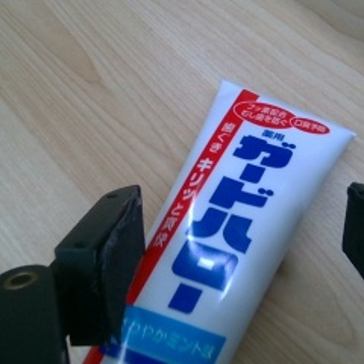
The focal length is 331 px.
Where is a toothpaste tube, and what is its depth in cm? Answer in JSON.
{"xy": [238, 234], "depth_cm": 10.5}
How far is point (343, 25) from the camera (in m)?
0.168
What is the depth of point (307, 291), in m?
0.127
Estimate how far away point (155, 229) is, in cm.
10.8
